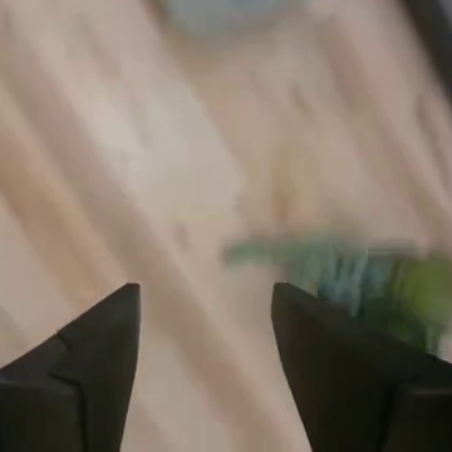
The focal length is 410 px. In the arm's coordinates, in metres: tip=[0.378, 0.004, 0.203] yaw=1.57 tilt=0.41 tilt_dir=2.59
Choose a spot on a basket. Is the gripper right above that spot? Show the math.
Basket: pixel (369, 280)
Where the gripper would land: (119, 246)
Offset right in the image ≈ 0.177 m
Offset up in the image ≈ -0.023 m
Image right, in the arm's axes = (cos(yaw), sin(yaw)) = (cos(1.57), sin(1.57)) = (0.001, 1.000)
Image up, in the arm's axes = (-sin(yaw), cos(yaw)) = (-1.000, 0.001)
Move = offset right × image right + offset up × image up = 0.177 × (0.001, 1.000) + (-0.023) × (-1.000, 0.001) = (0.023, 0.177) m
Target = tip + move = (0.378, 0.004) + (0.023, 0.177) = (0.401, 0.181) m
Length of the move = √(0.023² + 0.177²) = 0.178 m
Lined up (within 0.02 m)? 0.178 ≥ 0.02, so no
